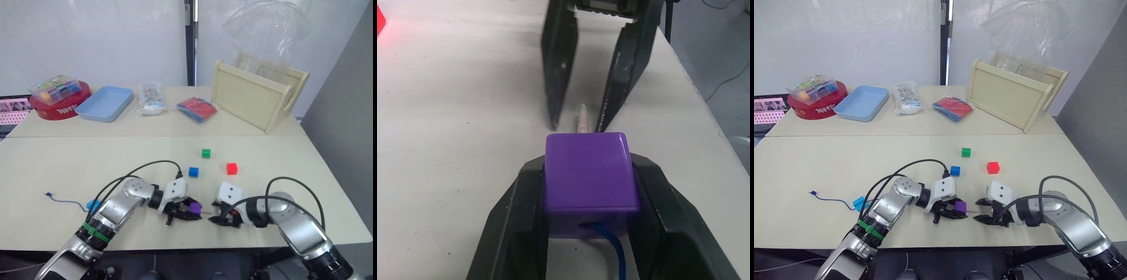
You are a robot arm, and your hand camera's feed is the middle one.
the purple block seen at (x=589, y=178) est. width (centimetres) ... 3
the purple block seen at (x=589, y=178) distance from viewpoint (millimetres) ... 74
